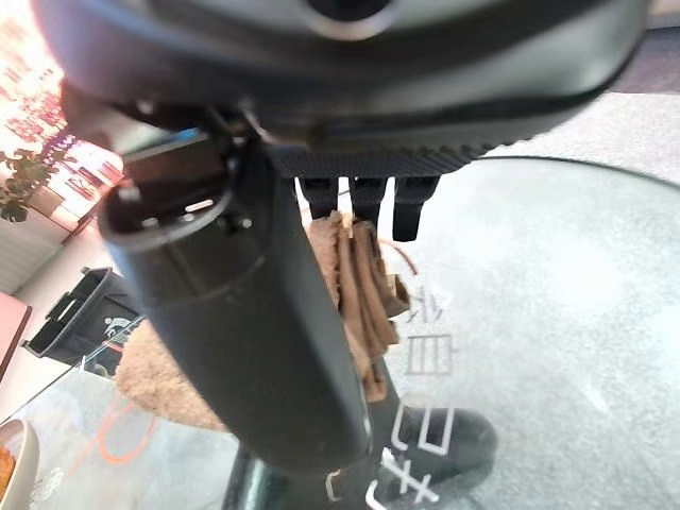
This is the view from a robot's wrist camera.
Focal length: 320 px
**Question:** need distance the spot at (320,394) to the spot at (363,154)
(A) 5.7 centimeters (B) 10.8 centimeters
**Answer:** A

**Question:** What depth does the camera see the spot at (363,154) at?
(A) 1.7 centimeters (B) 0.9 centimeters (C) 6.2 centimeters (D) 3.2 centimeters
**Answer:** C

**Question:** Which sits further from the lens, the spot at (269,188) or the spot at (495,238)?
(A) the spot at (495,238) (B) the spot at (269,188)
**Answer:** A

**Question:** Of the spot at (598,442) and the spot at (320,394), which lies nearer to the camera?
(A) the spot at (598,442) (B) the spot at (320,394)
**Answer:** B

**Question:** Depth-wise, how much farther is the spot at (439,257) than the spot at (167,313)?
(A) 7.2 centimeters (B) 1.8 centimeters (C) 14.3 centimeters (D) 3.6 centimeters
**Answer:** C

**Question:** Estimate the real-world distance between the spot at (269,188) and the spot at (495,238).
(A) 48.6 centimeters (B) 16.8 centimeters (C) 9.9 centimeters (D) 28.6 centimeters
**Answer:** B

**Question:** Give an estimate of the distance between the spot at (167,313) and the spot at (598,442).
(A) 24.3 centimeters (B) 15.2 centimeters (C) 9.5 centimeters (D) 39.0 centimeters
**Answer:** B

